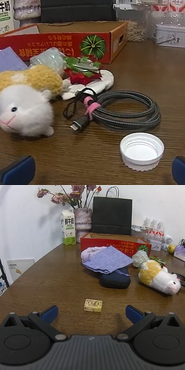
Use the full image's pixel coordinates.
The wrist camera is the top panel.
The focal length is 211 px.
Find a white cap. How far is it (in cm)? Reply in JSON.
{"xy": [142, 153], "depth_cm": 18.7}
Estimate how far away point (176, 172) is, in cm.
12.4
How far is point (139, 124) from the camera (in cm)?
22.5
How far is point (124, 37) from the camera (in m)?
0.56
